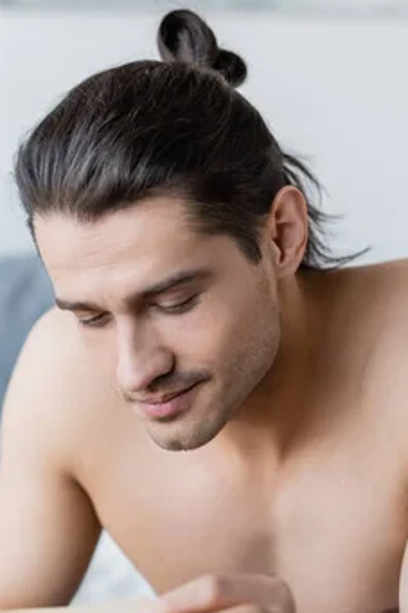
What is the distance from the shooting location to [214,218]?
1262 mm

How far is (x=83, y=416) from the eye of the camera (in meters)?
1.49

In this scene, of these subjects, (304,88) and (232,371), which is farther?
(304,88)

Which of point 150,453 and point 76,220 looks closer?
point 76,220

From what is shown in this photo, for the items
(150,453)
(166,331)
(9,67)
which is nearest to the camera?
(166,331)

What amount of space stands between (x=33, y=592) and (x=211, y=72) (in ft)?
1.71

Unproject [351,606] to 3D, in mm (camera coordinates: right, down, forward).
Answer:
(136, 278, 1425)

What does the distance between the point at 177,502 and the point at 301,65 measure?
1.74 m

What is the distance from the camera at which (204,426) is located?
49.5 inches

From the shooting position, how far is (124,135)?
1.26 meters

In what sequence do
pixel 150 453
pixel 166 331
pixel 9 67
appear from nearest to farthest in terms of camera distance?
pixel 166 331, pixel 150 453, pixel 9 67

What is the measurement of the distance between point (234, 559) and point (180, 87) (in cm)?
45

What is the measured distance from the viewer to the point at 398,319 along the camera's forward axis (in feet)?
4.66

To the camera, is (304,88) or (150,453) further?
(304,88)

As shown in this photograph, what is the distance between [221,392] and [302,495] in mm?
215

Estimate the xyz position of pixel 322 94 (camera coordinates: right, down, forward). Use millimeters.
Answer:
(236, -422, 3093)

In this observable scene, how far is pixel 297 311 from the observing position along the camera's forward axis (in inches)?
57.0

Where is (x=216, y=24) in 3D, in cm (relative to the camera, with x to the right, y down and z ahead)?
(2, -55, 303)

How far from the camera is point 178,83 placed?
1.33 metres

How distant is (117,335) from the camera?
1.23 meters

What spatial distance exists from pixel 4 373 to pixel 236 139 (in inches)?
60.5

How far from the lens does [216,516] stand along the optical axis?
147cm

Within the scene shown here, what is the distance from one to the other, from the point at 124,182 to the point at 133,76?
12 cm
